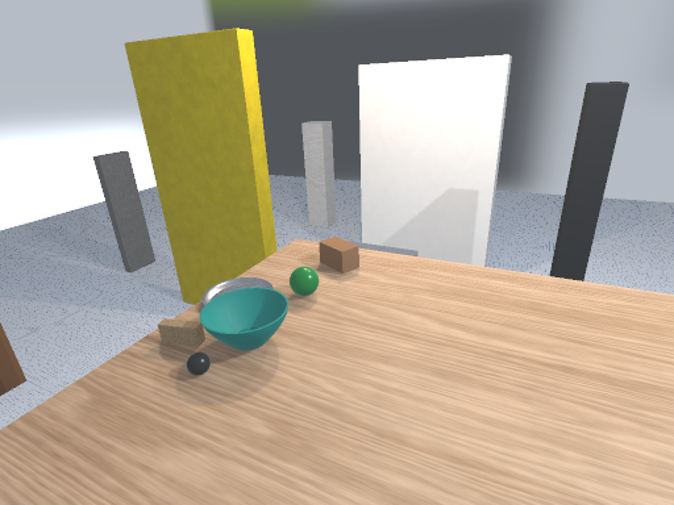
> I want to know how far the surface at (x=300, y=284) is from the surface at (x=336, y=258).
About 0.17 metres.
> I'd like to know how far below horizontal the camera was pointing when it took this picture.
About 23°.
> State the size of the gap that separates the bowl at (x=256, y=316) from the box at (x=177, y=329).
About 0.02 metres.
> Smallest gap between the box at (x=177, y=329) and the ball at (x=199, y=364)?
About 0.06 metres.
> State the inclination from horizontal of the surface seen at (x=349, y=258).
About 90°.
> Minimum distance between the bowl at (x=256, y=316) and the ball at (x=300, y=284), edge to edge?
About 0.09 metres.
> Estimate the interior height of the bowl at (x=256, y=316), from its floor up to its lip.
About 0.07 metres.
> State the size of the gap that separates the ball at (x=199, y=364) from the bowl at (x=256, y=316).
About 0.03 metres.
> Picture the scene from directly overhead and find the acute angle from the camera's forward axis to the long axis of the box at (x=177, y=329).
About 76°.
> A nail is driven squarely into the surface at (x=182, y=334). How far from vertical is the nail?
About 89°.
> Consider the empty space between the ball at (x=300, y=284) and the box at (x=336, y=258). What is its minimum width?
About 0.10 metres.
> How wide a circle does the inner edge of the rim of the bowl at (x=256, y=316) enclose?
About 0.16 metres.
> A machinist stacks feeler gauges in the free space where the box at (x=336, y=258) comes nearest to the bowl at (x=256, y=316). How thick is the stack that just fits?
About 0.25 metres.
